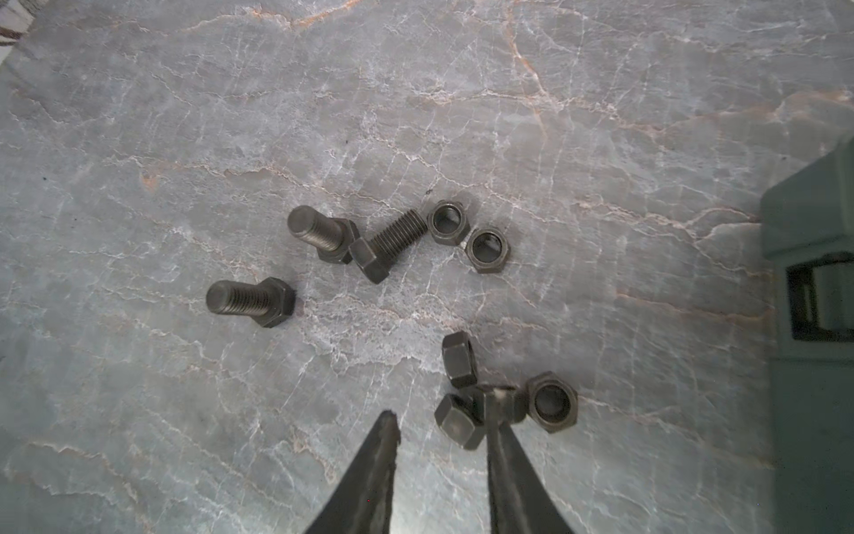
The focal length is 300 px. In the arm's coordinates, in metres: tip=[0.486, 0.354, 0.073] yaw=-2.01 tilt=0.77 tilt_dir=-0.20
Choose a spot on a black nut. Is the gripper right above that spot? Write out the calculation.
Black nut: pixel (449, 225)
Going straight down, the gripper lands at: (454, 405)
Offset right in the image ≈ -0.004 m
Offset up in the image ≈ 0.083 m
Image right, in the arm's axes = (cos(yaw), sin(yaw)) = (cos(-2.01), sin(-2.01)) = (-0.425, -0.905)
Image up, in the arm's axes = (-sin(yaw), cos(yaw)) = (0.905, -0.425)
Move = offset right × image right + offset up × image up = -0.004 × (-0.425, -0.905) + 0.083 × (0.905, -0.425) = (0.077, -0.032) m
New position = tip + move = (0.486, 0.354) + (0.077, -0.032) = (0.563, 0.322) m
Length of the move = √(0.077² + (-0.032)²) = 0.083 m
Lined up (within 0.02 m)? 0.083 ≥ 0.02, so no
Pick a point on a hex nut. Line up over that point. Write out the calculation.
Hex nut: pixel (458, 421)
Going straight down, the gripper lands at: (454, 405)
Offset right in the image ≈ 0.002 m
Offset up in the image ≈ -0.006 m
Image right, in the arm's axes = (cos(yaw), sin(yaw)) = (cos(-2.01), sin(-2.01)) = (-0.425, -0.905)
Image up, in the arm's axes = (-sin(yaw), cos(yaw)) = (0.905, -0.425)
Move = offset right × image right + offset up × image up = 0.002 × (-0.425, -0.905) + (-0.006) × (0.905, -0.425) = (-0.006, 0.001) m
New position = tip + move = (0.486, 0.354) + (-0.006, 0.001) = (0.480, 0.355) m
Length of the move = √((-0.006)² + 0.001²) = 0.006 m
Lined up before the move (within 0.02 m)? 0.006 < 0.02, so yes
